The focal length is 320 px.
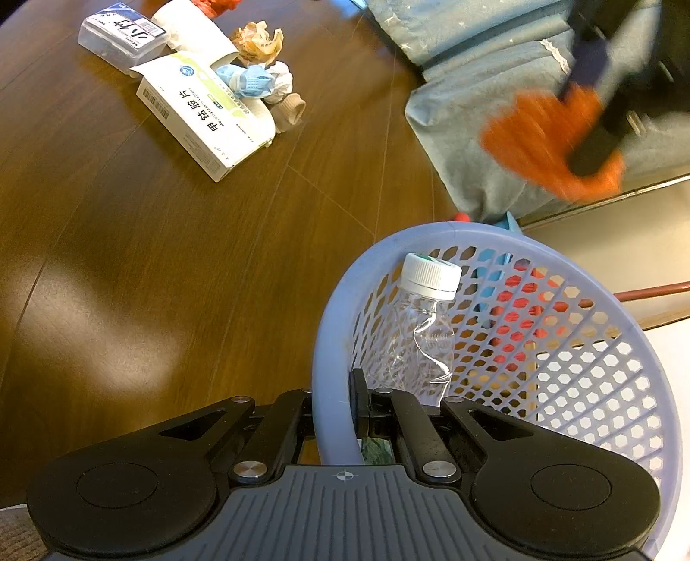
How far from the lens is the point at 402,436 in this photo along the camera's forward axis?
69mm

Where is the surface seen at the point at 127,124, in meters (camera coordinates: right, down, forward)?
(-0.185, -0.143, 0.201)

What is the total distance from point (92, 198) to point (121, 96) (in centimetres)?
10.9

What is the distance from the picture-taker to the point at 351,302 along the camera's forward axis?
106 mm

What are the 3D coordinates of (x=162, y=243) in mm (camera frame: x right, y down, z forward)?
(-139, -38, 216)

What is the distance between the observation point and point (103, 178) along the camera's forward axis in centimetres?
18.5

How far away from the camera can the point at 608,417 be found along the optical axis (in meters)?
0.158

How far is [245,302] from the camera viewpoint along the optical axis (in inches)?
10.17

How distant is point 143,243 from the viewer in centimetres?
20.5

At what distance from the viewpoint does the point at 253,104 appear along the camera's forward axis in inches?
10.99

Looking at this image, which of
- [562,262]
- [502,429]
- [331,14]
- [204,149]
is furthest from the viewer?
[331,14]

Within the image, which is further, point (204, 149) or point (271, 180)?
point (271, 180)

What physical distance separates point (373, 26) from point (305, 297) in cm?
81.9

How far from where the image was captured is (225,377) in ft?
0.753

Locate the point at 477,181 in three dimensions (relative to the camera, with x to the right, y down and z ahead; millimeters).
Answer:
(283, -241, 627)

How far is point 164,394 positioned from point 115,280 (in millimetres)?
87

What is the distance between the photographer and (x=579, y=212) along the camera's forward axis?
0.633m

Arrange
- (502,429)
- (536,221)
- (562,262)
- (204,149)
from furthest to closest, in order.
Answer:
(536,221)
(204,149)
(562,262)
(502,429)

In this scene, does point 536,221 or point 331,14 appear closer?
point 331,14

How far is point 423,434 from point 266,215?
26.6 cm

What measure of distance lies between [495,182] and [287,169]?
47.8 centimetres

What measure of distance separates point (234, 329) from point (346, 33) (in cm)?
65.6

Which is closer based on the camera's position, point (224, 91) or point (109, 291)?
point (109, 291)
